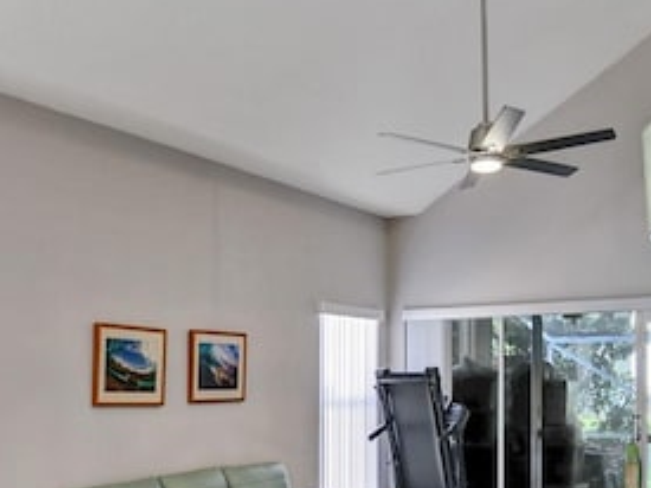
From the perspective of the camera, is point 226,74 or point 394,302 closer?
point 226,74

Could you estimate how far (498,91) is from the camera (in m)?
5.22

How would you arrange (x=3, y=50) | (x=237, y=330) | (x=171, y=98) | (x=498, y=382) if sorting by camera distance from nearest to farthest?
(x=3, y=50) < (x=171, y=98) < (x=237, y=330) < (x=498, y=382)

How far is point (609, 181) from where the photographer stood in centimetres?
567

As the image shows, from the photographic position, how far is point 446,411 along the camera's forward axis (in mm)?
5427

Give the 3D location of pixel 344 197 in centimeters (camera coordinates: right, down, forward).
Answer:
(16, -34, 609)

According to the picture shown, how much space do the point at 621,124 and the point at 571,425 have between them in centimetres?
236

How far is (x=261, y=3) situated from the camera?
12.0 feet

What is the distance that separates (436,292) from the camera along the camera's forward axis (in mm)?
6488

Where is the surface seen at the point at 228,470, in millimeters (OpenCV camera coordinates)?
(-652, 1534, 4660)

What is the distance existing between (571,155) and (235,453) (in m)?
3.51

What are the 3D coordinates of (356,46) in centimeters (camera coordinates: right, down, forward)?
(18, -105, 420)

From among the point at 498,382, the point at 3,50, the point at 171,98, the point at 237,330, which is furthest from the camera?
the point at 498,382

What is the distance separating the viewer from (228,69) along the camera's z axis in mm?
4022

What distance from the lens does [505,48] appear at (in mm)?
4743

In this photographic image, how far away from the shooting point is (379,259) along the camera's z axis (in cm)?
675

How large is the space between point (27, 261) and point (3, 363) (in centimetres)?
55

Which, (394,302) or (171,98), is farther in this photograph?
(394,302)

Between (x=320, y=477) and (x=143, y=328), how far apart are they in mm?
2166

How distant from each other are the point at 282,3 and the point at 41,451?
2.60 m

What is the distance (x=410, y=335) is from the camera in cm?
665

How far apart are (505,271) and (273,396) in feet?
7.44
